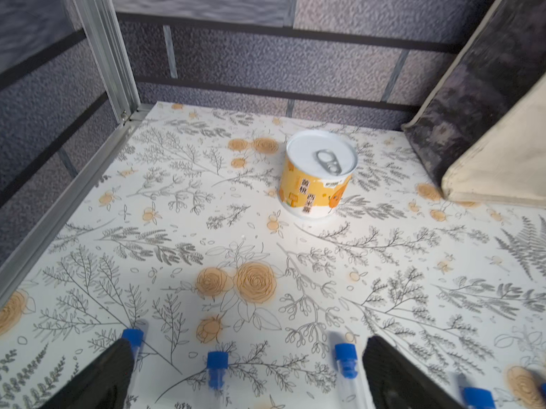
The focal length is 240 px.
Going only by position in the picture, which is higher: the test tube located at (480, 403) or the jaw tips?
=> the jaw tips
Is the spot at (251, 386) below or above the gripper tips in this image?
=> below
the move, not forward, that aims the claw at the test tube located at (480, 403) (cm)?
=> right 16.4 centimeters; down 9.9 centimeters
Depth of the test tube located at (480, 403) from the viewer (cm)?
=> 16.7 centimeters
